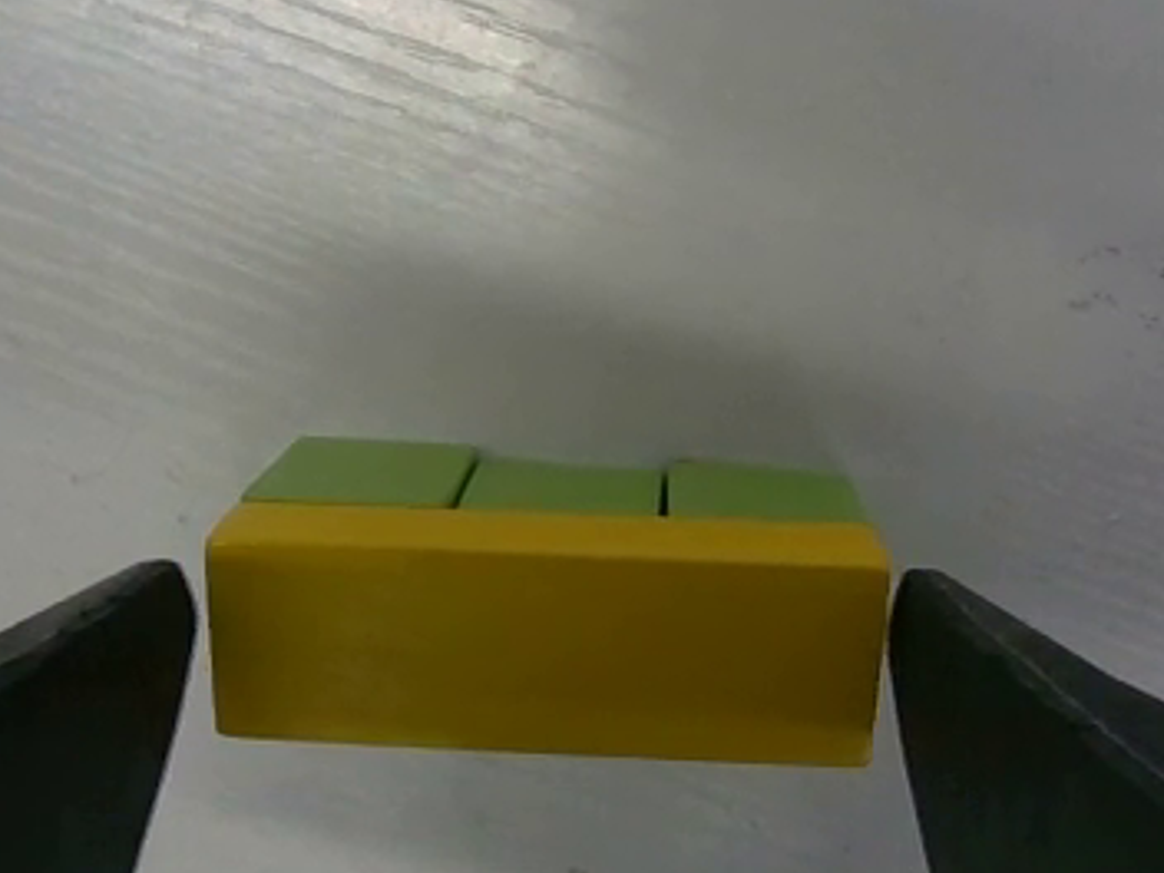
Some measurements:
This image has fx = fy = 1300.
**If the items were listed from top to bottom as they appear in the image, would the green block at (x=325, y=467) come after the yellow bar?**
No

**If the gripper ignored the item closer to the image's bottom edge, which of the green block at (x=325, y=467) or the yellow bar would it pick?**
The green block

